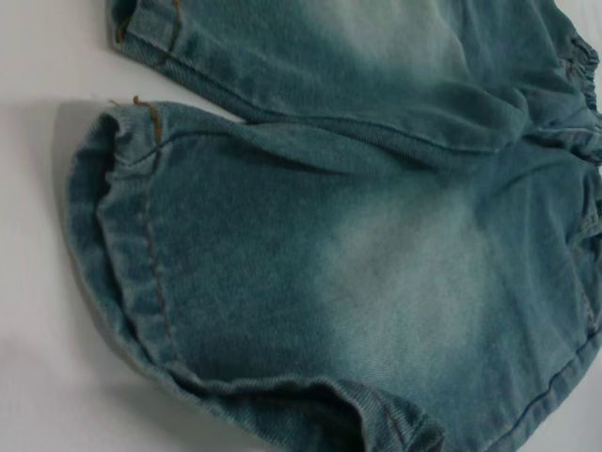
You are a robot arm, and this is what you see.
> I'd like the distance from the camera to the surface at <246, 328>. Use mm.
Approximately 207 mm.
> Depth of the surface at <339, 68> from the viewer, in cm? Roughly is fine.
It's 28 cm away.
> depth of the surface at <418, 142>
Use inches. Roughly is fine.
11 in or so.
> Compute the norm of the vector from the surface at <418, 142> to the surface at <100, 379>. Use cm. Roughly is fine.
I'd say 17 cm.
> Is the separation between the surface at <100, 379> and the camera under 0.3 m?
yes
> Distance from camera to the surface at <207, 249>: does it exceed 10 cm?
yes
